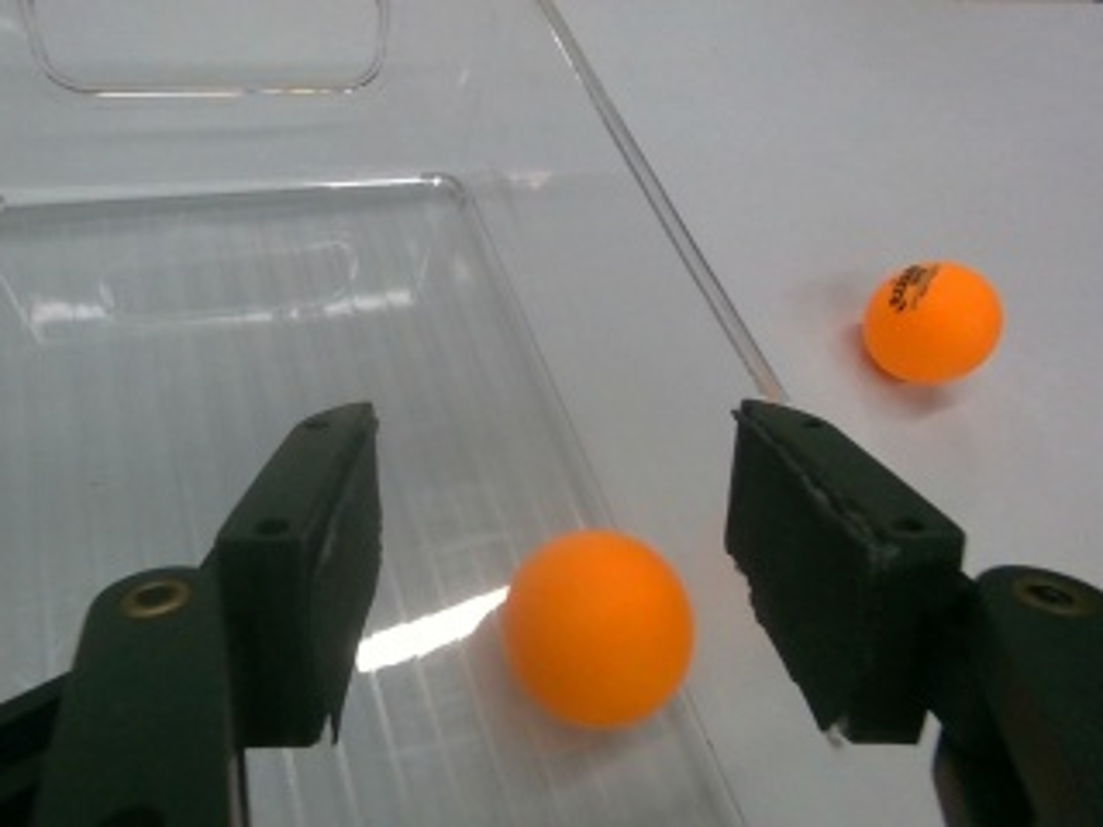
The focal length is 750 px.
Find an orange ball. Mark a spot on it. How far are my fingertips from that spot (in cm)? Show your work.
Where the fingertips would meet: at (546, 463), depth: about 11.4 cm
Orange ball: at (598, 611), depth: about 15.4 cm
Ahead = object depth - fingertip depth = 15.4 - 11.4 = 4.0 cm
Right of the fingertips: about 1.4 cm
Down from the fingertips: about 3.3 cm
Distance = sqrt(ahead^2 + right^2 + down^2) = sqrt(4.0^2 + 1.4^2 + 3.3^2) = 5.4 cm
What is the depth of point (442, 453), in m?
0.20
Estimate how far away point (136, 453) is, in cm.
18.2
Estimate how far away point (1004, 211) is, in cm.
33.0
